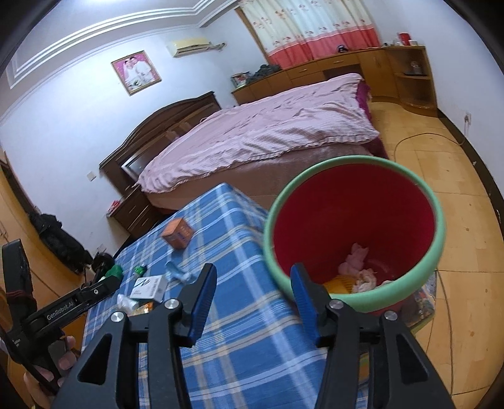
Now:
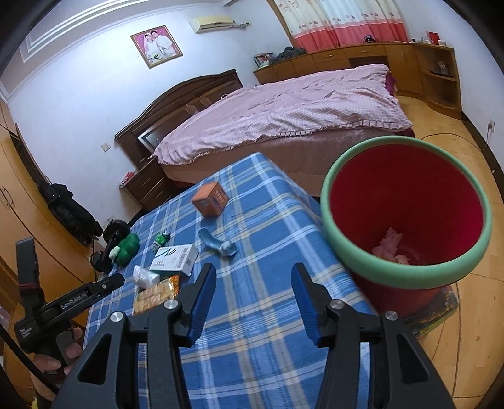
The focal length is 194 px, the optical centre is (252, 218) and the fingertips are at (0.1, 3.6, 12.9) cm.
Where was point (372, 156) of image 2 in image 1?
[327, 177]
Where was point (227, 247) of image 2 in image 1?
[188, 277]
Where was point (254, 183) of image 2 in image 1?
[215, 216]
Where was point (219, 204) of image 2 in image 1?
[185, 238]
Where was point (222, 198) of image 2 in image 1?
[188, 232]
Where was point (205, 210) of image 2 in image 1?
[174, 243]
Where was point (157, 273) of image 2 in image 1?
[135, 301]
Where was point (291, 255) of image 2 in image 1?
[238, 284]
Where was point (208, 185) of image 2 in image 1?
[175, 220]
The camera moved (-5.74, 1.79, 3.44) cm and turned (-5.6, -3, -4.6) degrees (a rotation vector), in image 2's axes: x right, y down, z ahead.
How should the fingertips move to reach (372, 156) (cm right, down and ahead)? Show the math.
Match in image 1: (327, 177)
Lens distortion: too large to triangulate
Depth by eye ≈ 25.8 cm
Right of the camera ≈ 19.3 cm
Down from the camera ≈ -10.1 cm
Offset = (right, down, depth) - fingertips = (19.3, -10.1, 25.8) - (0.1, 3.6, 12.9) = (19.2, -13.7, 12.9) cm
Between the fingers? no
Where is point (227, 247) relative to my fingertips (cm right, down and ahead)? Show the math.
Match in image 1: (188, 277)
Lens distortion: too large to triangulate
Depth by eye ≈ 25.7 cm
Right of the camera = (x - centre x) * depth / focal length = (227 - 252) * 25.7 / 194 = -3.3 cm
Down from the camera = (y - centre y) * depth / focal length = (247 - 218) * 25.7 / 194 = 3.8 cm
Offset = (right, down, depth) - fingertips = (-3.3, 3.8, 25.7) - (0.1, 3.6, 12.9) = (-3.4, 0.2, 12.8) cm
Between the fingers? no
